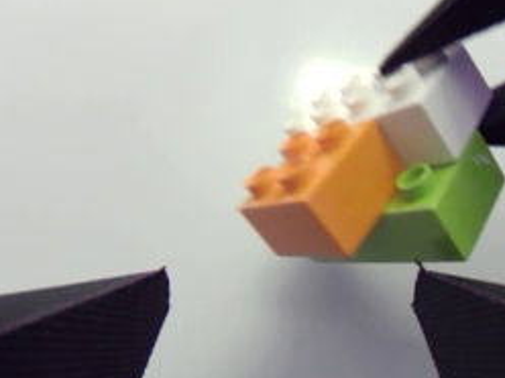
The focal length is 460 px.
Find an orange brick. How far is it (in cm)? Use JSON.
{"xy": [320, 196], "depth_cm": 10.3}
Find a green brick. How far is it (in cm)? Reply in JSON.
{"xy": [438, 208], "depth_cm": 10.1}
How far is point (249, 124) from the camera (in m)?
0.225
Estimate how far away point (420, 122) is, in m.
0.108
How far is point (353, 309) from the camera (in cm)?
18.6
